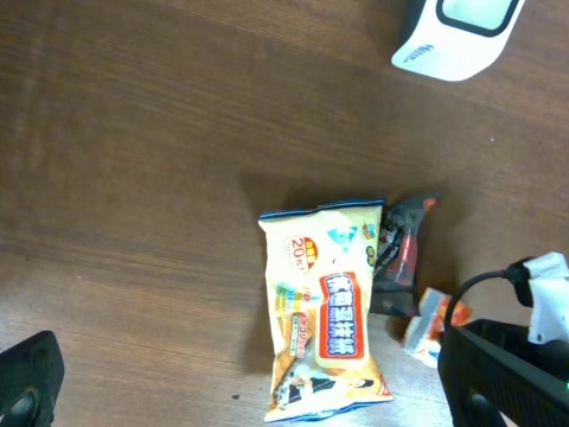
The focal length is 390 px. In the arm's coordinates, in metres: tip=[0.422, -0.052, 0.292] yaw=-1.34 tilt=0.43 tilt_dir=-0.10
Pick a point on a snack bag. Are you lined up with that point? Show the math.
Snack bag: pixel (327, 381)
Spot straight below the gripper: (208, 233)
Offset right in the image ≈ 0.108 m
Offset up in the image ≈ -0.133 m
Image right, in the arm's axes = (cos(yaw), sin(yaw)) = (cos(-1.34), sin(-1.34)) = (0.229, -0.973)
Image up, in the arm's axes = (-sin(yaw), cos(yaw)) = (0.973, 0.229)
Move = offset right × image right + offset up × image up = 0.108 × (0.229, -0.973) + (-0.133) × (0.973, 0.229) = (-0.105, -0.136) m
New position = tip + move = (0.422, -0.052) + (-0.105, -0.136) = (0.317, -0.188) m
Distance to move = √((-0.105)² + (-0.136)²) = 0.172 m
Lined up (within 0.02 m)? 0.172 ≥ 0.02, so no
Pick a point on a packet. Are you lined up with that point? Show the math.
Packet: pixel (396, 292)
Spot straight below the gripper: (208, 233)
Offset right in the image ≈ 0.194 m
Offset up in the image ≈ -0.060 m
Image right, in the arm's axes = (cos(yaw), sin(yaw)) = (cos(-1.34), sin(-1.34)) = (0.229, -0.973)
Image up, in the arm's axes = (-sin(yaw), cos(yaw)) = (0.973, 0.229)
Move = offset right × image right + offset up × image up = 0.194 × (0.229, -0.973) + (-0.060) × (0.973, 0.229) = (-0.014, -0.203) m
New position = tip + move = (0.422, -0.052) + (-0.014, -0.203) = (0.408, -0.255) m
Distance to move = √((-0.014)² + (-0.203)²) = 0.203 m
Lined up (within 0.02 m)? 0.203 ≥ 0.02, so no
